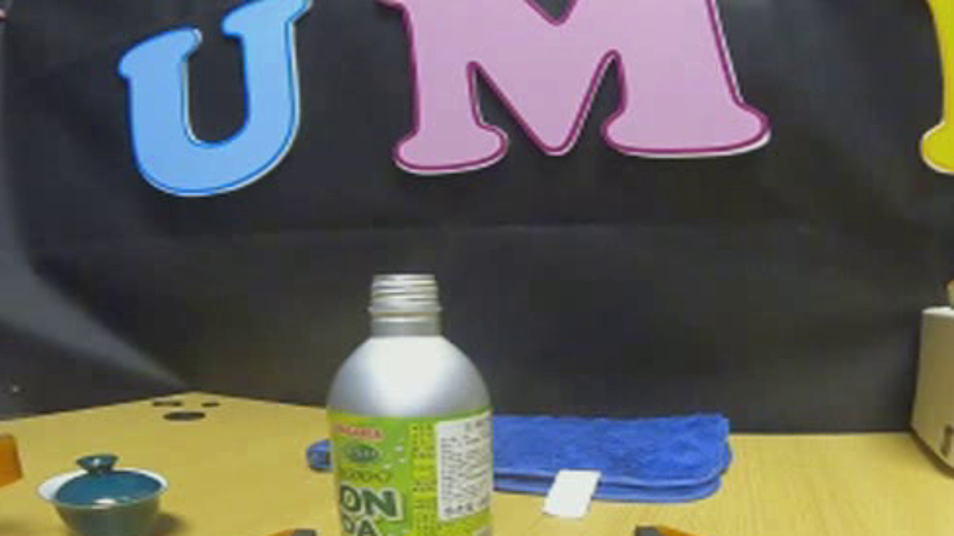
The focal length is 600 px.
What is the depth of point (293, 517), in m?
0.370
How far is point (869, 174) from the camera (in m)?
0.431
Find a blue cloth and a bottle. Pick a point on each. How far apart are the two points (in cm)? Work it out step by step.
Blue cloth: pixel (662, 459), depth: about 42.6 cm
Bottle: pixel (410, 406), depth: about 21.4 cm
Difference across the image: about 18.4 cm
Depth difference = 42.6 - 21.4 = 21.2 cm
Straight-line distance = sqrt(difference across the image^2 + depth difference^2) = sqrt(18.4^2 + 21.2^2) = 28.1 cm
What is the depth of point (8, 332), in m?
0.638
